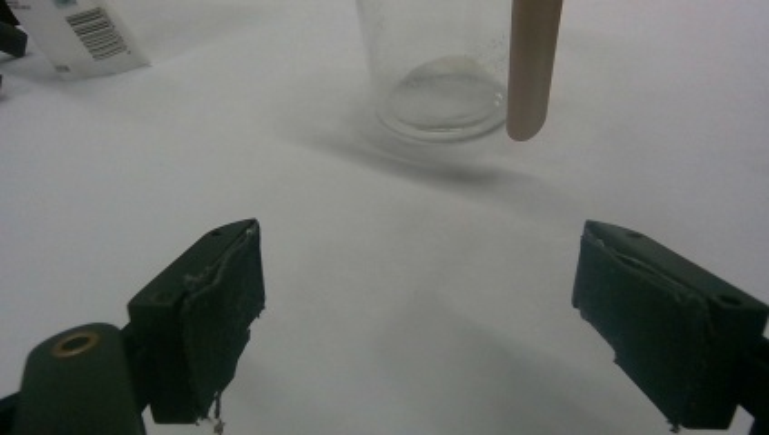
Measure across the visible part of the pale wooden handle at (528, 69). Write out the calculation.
Real size ≈ 1.5 cm
Endpoints: (508, 68), (551, 71)
Size in pixels = √((551 − 508)² + (71 − 68)²) = 43 px
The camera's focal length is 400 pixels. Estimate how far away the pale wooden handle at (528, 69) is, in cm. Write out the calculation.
Depth = focal length × real size ÷ size in pixels = 400 × 1.5 ÷ 43 = 14.0 cm
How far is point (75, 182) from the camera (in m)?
0.217
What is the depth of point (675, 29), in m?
0.246
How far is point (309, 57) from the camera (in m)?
0.286
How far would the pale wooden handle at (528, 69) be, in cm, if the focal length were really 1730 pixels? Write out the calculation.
Depth = focal length × real size ÷ size in pixels = 1730 × 1.5 ÷ 43 = 60.3 cm
